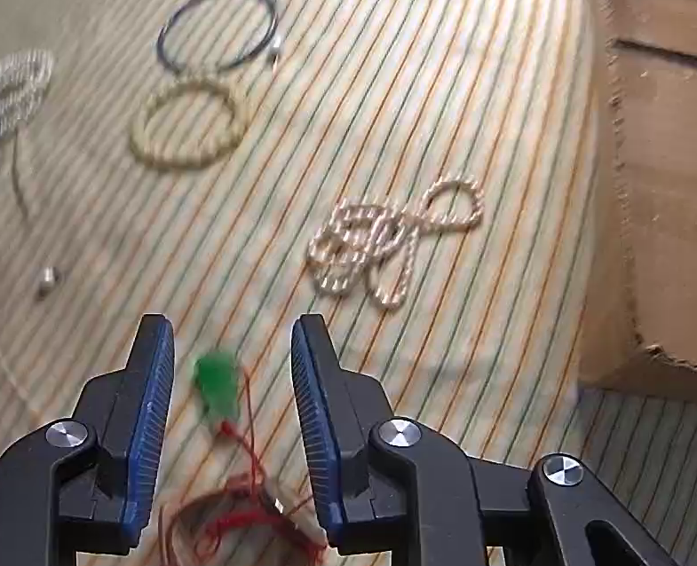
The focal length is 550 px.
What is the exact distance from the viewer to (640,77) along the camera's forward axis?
0.225 m

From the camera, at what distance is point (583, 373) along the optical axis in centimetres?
18.5

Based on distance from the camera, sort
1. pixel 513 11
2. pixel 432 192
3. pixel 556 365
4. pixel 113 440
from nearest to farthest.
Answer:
pixel 113 440
pixel 556 365
pixel 432 192
pixel 513 11

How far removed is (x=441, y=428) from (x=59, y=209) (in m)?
0.204

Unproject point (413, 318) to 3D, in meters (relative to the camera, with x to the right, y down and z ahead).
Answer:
(0.025, 0.014, 0.209)

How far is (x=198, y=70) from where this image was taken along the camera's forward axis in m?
0.261

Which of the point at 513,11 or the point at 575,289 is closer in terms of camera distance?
the point at 575,289

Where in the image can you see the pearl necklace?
(7, 83)

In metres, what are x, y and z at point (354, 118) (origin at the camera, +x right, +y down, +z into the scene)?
(0.004, -0.074, 0.240)

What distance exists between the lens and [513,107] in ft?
0.764

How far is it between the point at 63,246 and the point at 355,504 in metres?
0.216

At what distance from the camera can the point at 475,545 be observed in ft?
0.208

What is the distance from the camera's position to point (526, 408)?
7.58 inches

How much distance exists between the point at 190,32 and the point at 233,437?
0.217 meters

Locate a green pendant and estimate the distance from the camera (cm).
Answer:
[214, 381], 20.5 cm

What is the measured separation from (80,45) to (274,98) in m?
0.142

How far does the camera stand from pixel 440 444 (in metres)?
0.083

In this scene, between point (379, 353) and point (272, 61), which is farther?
point (272, 61)

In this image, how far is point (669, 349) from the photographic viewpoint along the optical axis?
0.607ft
